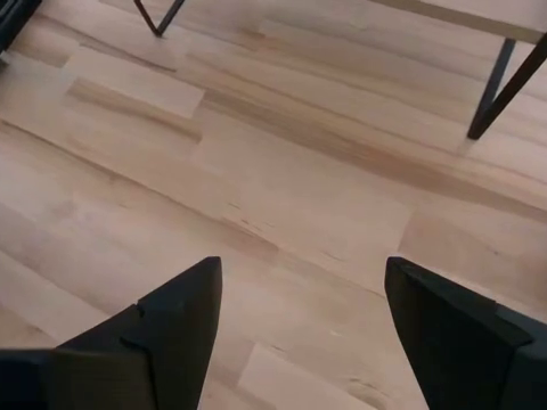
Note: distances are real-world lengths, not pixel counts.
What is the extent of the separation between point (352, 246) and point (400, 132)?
0.135 m

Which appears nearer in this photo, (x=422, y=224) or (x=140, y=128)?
(x=422, y=224)

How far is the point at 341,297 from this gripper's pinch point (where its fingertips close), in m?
0.260

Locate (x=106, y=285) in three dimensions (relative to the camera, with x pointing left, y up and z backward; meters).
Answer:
(0.178, -0.086, -0.392)

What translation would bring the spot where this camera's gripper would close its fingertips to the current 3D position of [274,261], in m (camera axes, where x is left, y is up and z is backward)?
(0.010, -0.038, -0.264)

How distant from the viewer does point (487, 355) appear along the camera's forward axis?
2.52 inches

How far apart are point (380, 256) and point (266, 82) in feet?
0.782

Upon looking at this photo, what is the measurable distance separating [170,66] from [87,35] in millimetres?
142

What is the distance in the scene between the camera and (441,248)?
1.159 feet

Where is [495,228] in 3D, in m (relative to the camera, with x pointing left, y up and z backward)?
(-0.212, -0.022, -0.352)

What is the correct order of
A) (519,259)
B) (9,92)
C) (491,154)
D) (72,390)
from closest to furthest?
(72,390)
(519,259)
(491,154)
(9,92)

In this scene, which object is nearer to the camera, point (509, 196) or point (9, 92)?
point (509, 196)

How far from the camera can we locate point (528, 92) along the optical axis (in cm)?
38.8

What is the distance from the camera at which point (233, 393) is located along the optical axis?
34.2 centimetres

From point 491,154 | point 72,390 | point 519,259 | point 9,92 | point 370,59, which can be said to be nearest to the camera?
point 72,390

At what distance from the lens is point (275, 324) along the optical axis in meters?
0.355

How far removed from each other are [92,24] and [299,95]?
1.031 feet

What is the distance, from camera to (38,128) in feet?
1.532

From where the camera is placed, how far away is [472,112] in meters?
0.390

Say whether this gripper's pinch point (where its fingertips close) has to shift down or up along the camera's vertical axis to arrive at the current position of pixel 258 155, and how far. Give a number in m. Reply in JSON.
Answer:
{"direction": "up", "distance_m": 0.074}

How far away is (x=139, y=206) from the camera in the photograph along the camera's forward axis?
413mm

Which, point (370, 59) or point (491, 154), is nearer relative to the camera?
point (491, 154)

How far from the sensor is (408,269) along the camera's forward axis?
0.311 feet

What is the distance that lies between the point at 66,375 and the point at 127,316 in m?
0.031

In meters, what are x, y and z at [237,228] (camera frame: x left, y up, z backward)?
(0.038, -0.025, -0.389)

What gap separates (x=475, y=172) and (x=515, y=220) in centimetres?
5.8

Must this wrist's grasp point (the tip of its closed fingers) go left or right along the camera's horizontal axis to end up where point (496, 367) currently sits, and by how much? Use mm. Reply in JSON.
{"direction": "right", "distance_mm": 27}
